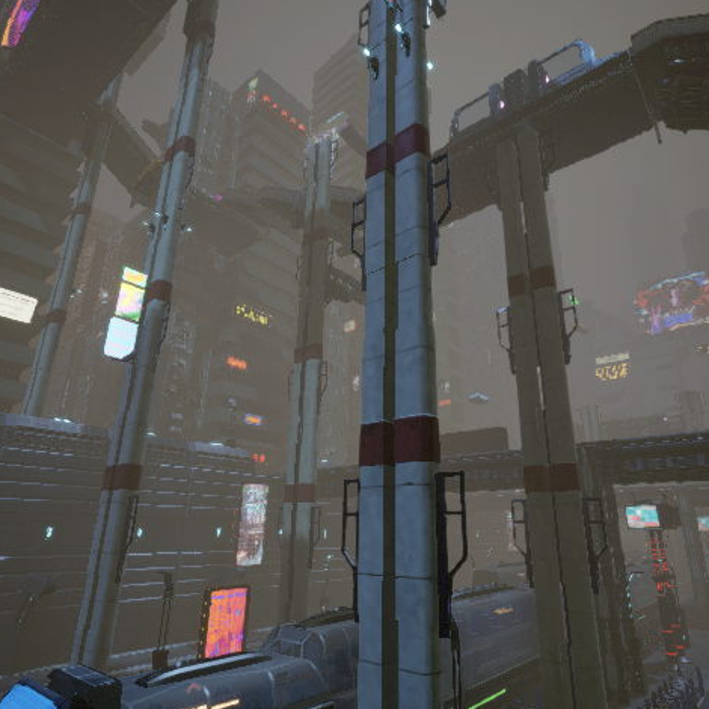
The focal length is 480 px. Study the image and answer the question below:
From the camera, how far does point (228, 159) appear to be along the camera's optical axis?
63838 mm

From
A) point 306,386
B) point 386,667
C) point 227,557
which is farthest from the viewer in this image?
point 227,557

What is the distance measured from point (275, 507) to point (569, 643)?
2882cm

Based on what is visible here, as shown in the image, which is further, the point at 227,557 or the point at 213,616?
the point at 227,557

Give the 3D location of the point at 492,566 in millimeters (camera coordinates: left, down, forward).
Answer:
(-10512, 16074, 35668)

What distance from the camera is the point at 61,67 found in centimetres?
3907

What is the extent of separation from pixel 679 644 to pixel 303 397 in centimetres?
2844

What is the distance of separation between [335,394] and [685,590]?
6461cm

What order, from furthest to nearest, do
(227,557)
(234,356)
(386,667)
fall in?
1. (234,356)
2. (227,557)
3. (386,667)

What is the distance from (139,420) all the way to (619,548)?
25540 millimetres

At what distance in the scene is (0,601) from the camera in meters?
27.3

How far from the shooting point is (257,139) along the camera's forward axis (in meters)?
64.2

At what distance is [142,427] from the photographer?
22.2 meters

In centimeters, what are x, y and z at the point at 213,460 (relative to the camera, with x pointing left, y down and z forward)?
(1121, 858, 3917)

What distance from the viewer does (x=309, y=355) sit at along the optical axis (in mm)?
31965

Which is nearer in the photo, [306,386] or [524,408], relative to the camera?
[524,408]

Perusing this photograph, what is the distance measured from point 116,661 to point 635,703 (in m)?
28.5

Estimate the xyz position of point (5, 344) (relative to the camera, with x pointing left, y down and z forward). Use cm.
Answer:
(2794, -72, 4036)

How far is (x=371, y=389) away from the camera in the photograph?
1288 centimetres

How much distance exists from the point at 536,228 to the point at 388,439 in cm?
1554

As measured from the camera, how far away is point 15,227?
144 feet

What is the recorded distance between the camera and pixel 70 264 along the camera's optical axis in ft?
120

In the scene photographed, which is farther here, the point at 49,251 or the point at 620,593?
the point at 49,251
